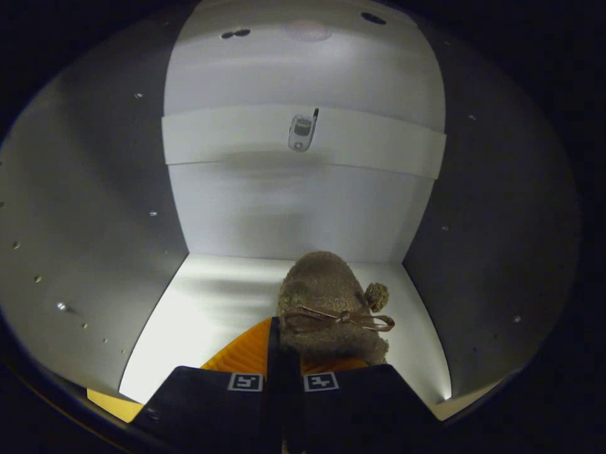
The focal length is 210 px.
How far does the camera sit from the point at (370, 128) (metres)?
0.199 m from the camera.
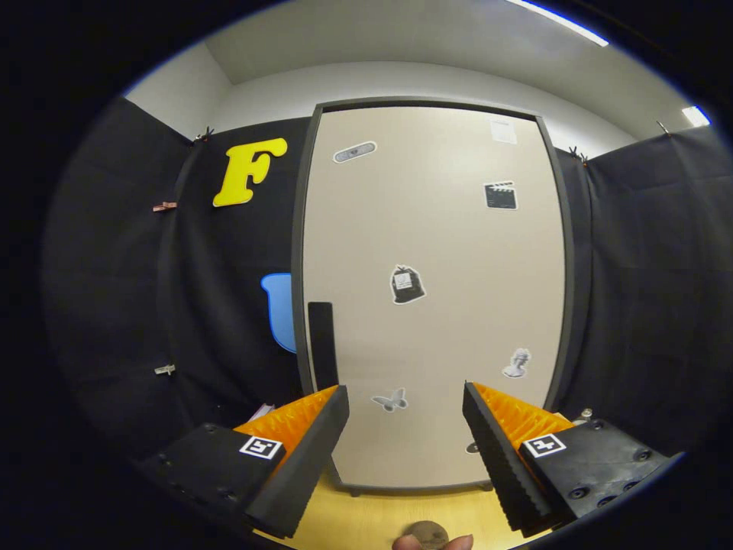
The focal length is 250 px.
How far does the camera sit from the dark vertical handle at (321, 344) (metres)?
0.287 m from the camera.
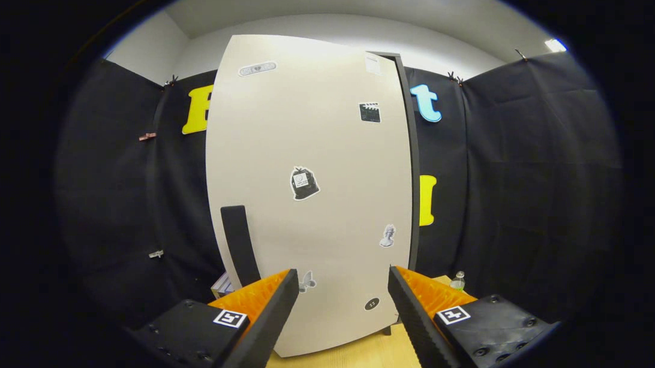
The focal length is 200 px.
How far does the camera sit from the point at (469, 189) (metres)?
0.974 m from the camera.
